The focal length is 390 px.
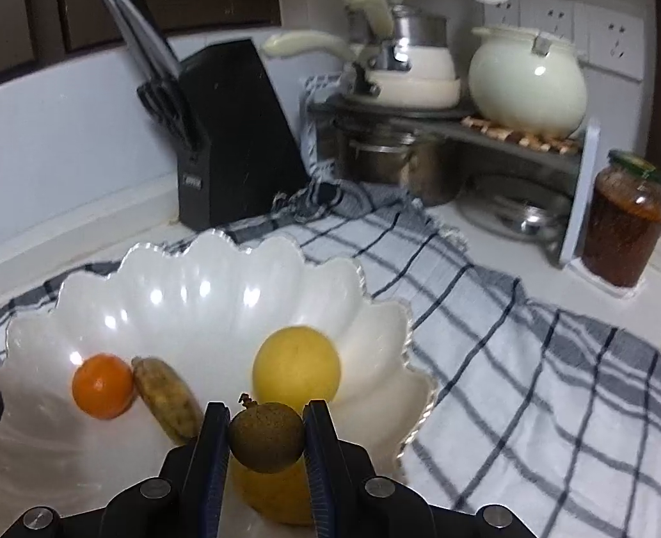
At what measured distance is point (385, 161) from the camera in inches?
19.73

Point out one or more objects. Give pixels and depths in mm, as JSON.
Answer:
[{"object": "small brown-green round fruit", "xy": [266, 437], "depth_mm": 106}, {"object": "yellow lemon", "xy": [296, 369], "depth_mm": 214}, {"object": "checked cloth", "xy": [546, 369], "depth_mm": 276}]

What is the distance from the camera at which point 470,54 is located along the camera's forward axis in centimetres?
54.0

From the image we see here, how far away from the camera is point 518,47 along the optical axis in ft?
1.200

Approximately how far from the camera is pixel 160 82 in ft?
1.148

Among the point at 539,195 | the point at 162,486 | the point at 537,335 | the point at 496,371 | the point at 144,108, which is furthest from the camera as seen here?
the point at 539,195

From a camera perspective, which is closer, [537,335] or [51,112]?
[537,335]

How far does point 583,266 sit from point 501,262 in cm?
11.7

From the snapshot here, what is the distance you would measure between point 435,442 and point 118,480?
0.203 m

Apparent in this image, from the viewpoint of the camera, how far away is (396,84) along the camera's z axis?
0.462 meters

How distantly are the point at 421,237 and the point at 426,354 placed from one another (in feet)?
0.559

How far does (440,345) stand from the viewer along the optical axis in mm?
307

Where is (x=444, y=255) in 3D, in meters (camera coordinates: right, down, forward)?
(0.119, -0.016, 0.399)

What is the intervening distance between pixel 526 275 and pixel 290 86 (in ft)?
1.295

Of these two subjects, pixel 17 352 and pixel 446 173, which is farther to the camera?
pixel 446 173

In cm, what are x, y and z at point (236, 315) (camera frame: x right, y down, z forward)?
(-7.5, 3.7, 30.8)

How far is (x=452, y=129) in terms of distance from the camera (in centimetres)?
43.6

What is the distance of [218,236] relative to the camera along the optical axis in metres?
0.319
